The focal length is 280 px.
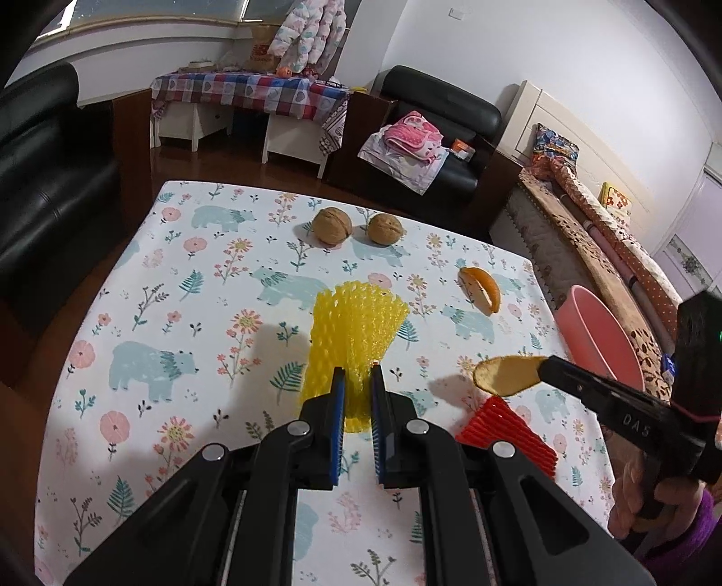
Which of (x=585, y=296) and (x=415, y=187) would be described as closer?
(x=585, y=296)

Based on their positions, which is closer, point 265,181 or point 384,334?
point 384,334

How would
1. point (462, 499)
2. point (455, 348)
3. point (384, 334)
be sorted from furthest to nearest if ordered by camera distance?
point (455, 348) > point (384, 334) > point (462, 499)

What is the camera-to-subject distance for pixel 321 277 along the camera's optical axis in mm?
234

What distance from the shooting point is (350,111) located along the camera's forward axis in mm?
1075

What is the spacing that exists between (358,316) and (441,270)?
0.613 ft

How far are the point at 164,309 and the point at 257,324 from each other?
0.239 feet

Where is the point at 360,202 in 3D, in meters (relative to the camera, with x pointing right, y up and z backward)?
(0.011, 0.522, -1.348)

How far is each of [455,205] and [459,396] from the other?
1.304 m

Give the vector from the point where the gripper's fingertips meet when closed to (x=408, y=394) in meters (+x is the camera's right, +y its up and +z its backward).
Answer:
(0.036, -0.028, -0.058)

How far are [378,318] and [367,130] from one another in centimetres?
129.0

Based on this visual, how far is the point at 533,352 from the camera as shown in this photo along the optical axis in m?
0.263

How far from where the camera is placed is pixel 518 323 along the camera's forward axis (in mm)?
286

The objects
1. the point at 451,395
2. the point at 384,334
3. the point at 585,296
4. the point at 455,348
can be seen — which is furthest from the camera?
the point at 585,296

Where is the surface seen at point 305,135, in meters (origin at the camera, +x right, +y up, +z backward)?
(-0.276, 0.892, -1.244)

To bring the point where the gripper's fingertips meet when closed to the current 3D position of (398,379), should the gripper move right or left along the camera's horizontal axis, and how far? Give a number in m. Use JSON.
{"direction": "right", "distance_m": 0.029}

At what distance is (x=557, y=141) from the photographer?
124.9cm

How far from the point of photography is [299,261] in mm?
239

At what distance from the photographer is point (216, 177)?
119.8cm

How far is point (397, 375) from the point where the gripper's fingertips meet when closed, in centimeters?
7.3

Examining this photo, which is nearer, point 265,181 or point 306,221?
point 306,221

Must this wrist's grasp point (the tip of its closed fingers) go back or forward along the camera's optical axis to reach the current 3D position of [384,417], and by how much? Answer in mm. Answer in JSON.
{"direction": "back", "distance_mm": 40}

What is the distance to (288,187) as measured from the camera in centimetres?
128.3

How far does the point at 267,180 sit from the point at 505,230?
1230mm

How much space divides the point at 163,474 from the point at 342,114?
140.0 cm

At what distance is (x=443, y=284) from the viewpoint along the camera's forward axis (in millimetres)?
283

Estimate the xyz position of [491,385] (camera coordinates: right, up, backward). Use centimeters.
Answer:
(9.7, -5.8, -18.1)
